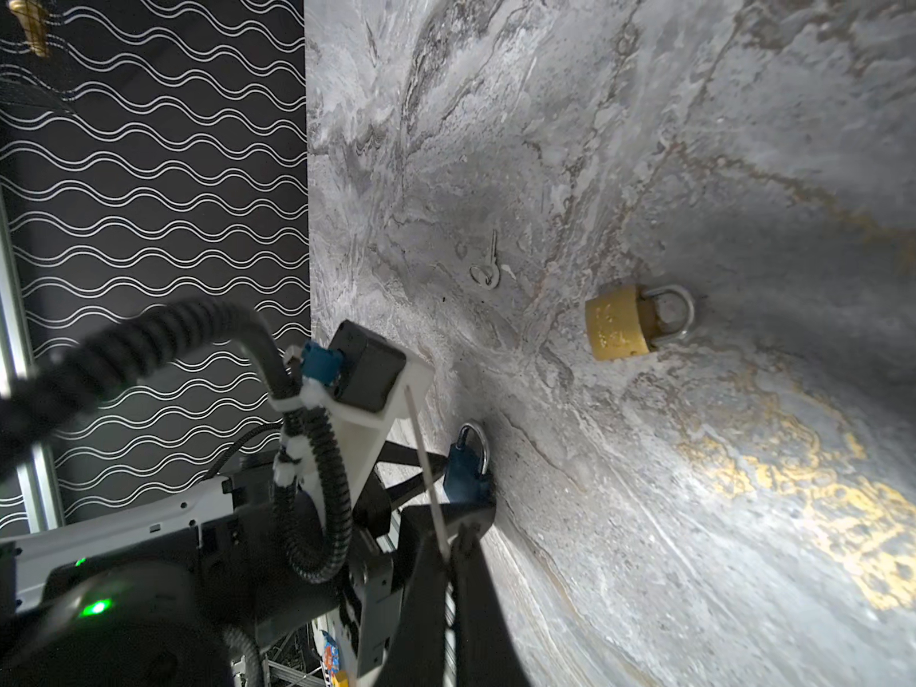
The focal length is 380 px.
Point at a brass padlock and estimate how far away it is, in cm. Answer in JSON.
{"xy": [624, 323], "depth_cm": 14.6}
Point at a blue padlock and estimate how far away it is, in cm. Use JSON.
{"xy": [467, 480], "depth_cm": 25.1}
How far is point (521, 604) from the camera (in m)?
0.230
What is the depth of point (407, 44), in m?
0.302
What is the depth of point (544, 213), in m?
0.192
